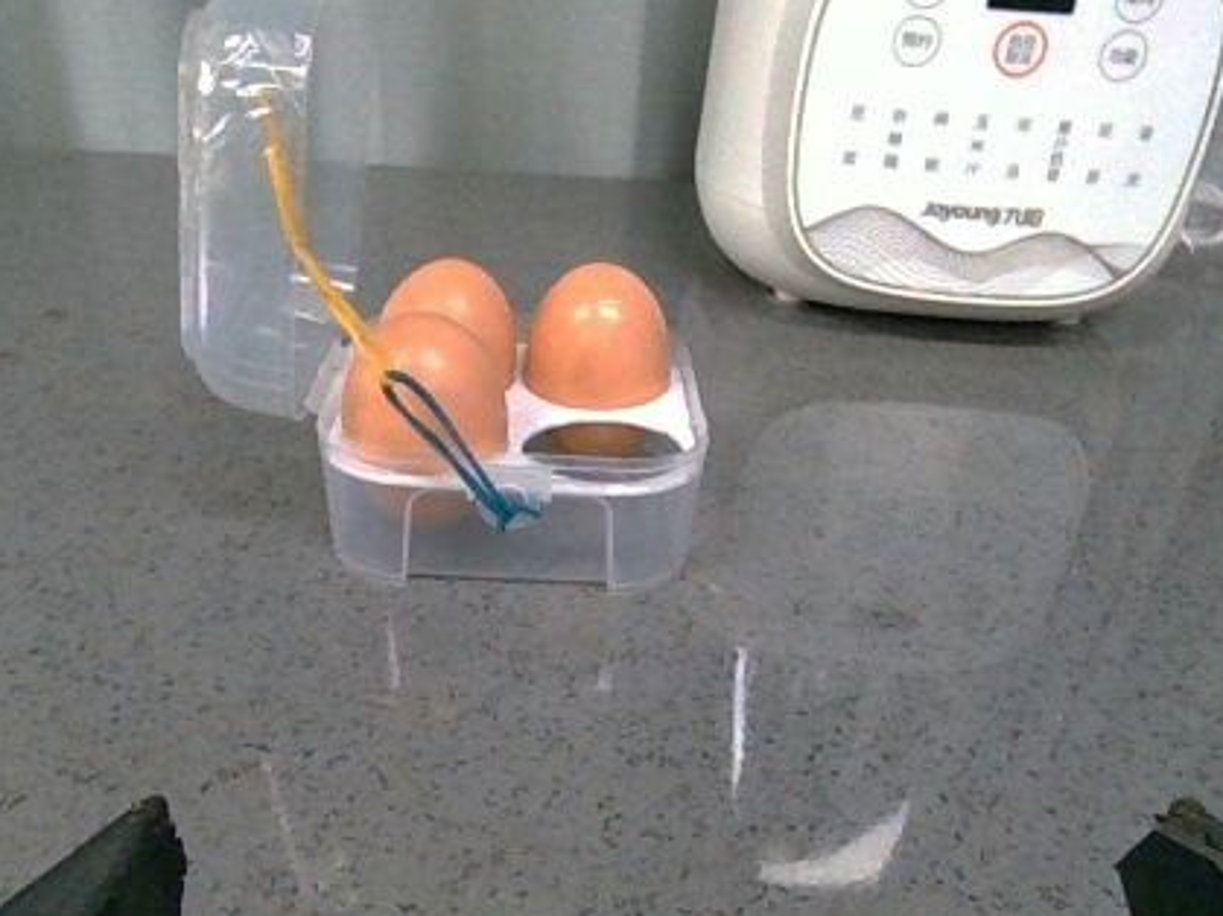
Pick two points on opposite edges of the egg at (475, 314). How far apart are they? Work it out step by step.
Actual size: about 3.4 cm
Endpoints: (405, 278), (514, 334)
Size in pixels = sqrt((514 - 405)^2 + (334 - 278)^2) = 123 px
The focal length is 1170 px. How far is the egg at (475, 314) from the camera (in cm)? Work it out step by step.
Depth = focal length * actual size / size in pixels = 1170 * 3.4 / 123 = 32.3 cm
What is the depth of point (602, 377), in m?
0.31
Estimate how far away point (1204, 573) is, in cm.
32.9
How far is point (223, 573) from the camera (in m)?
0.30
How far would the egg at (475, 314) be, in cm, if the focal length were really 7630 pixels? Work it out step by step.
Depth = focal length * actual size / size in pixels = 7630 * 3.4 / 123 = 210.9 cm
